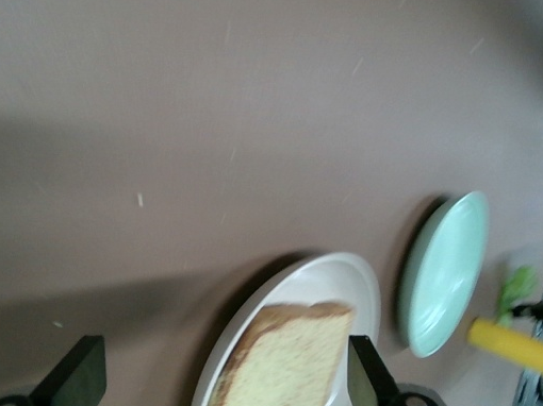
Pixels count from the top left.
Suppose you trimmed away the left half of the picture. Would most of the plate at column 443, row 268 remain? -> Yes.
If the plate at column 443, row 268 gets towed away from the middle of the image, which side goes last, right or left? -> Left.
